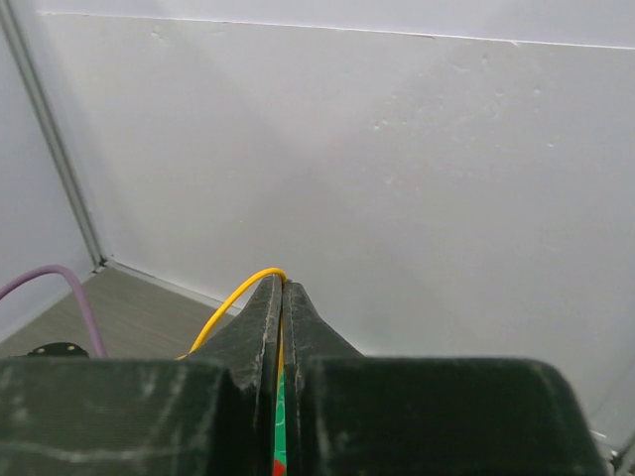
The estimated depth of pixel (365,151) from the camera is 0.633 meters.
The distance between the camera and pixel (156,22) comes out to 0.671 meters.
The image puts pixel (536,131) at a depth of 0.523 meters.
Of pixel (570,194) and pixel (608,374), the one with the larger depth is pixel (608,374).
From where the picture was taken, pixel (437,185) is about 0.612 meters away.
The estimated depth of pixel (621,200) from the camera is 0.522 meters.
